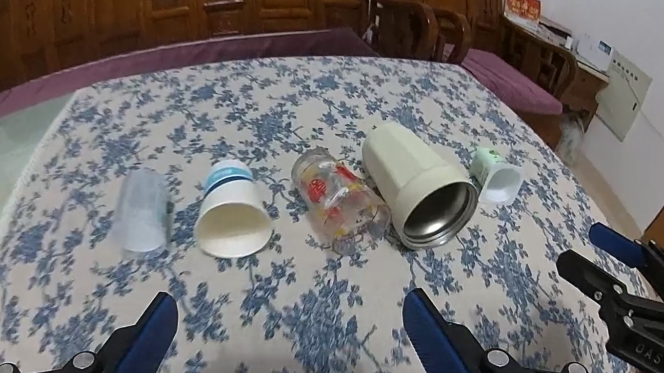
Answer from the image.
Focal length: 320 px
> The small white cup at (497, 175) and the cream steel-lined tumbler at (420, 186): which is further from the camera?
small white cup
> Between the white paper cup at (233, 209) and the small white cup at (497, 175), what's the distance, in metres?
0.325
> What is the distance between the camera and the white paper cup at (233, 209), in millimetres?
272
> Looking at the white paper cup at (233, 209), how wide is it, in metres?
0.064
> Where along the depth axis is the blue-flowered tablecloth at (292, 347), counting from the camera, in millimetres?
246
